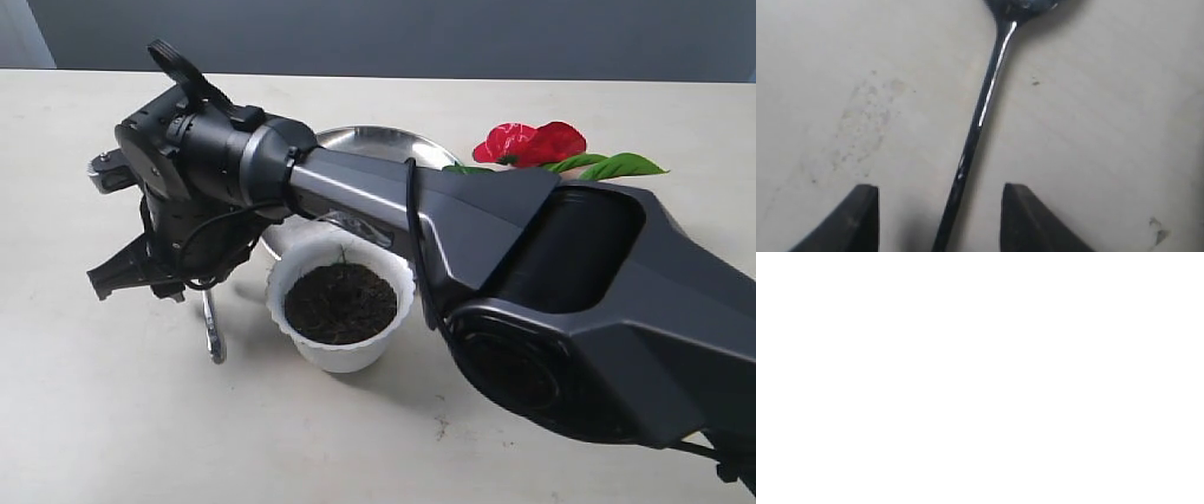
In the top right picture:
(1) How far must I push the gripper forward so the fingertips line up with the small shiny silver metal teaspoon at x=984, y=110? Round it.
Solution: approximately 3 cm
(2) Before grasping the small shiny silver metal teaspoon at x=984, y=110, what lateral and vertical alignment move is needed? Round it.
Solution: right: 1 cm and up: 2 cm
